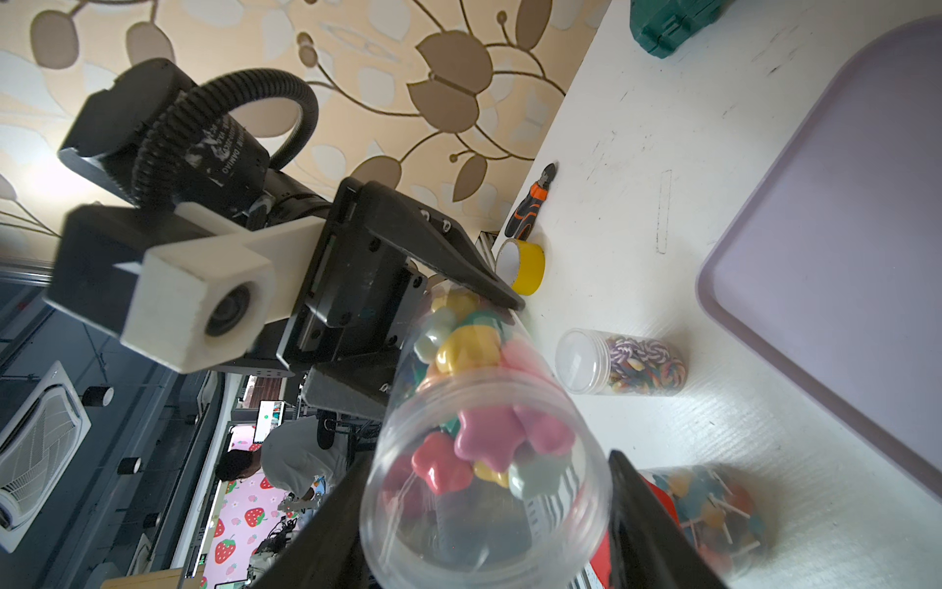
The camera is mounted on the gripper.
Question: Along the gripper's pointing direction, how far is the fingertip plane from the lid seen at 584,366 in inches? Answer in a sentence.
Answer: The fingertips would draw level with the lid seen at 584,366 after a forward move of 6.3 in.

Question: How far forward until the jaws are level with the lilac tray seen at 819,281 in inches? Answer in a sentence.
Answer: The lilac tray seen at 819,281 lies ahead of the gripper tips, along the gripper axis, by 6.1 in.

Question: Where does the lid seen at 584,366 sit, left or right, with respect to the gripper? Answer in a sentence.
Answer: To bring the tool in line with the lid seen at 584,366, nudge it right.

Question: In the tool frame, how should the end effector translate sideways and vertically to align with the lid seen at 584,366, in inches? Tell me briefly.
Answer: Move the gripper 3.4 in right and 3.6 in down.

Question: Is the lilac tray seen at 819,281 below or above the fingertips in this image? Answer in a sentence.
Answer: In the image, the lilac tray seen at 819,281 is above the fingertips.

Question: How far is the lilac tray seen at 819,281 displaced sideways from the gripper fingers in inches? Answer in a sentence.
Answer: Taken left-right from the claw, the lilac tray seen at 819,281 is located 9.6 in right.

